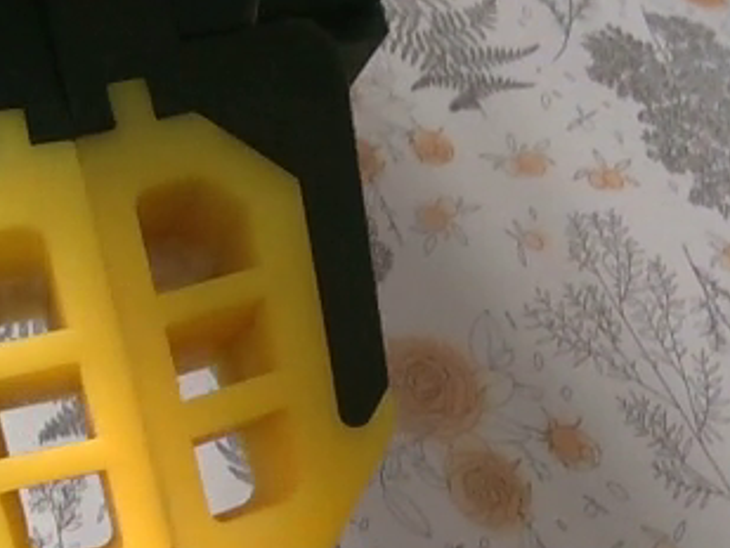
The camera's distance to the point at (296, 76) comes out to 9.0 cm.
In the depth comparison of the point at (324, 239) and the point at (523, 116), the closer one is the point at (324, 239).
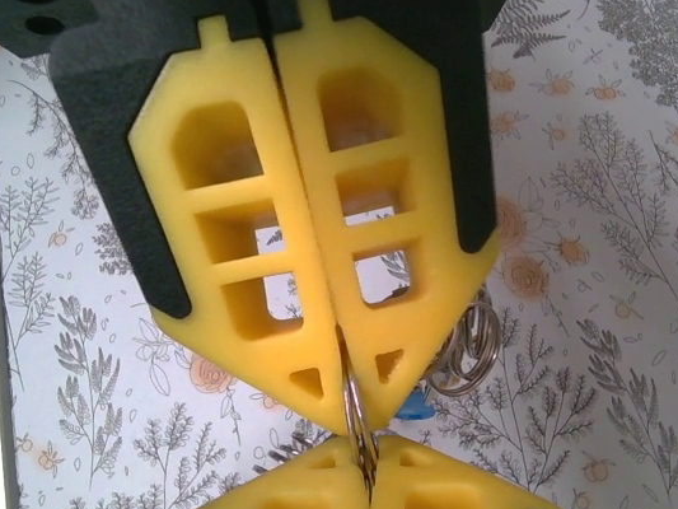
The camera's distance to the point at (169, 250) comes out to 7.1 cm.
